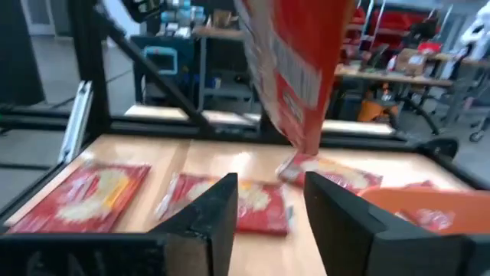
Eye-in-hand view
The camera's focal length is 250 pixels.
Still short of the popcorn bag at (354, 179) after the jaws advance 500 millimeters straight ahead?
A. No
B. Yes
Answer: A.
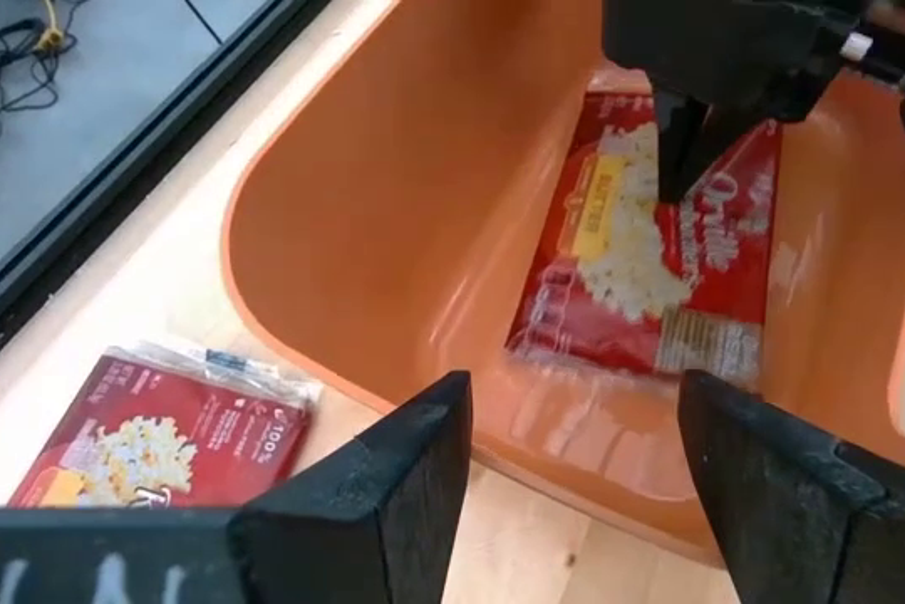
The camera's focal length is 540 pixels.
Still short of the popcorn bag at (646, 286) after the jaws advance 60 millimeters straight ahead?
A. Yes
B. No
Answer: A.
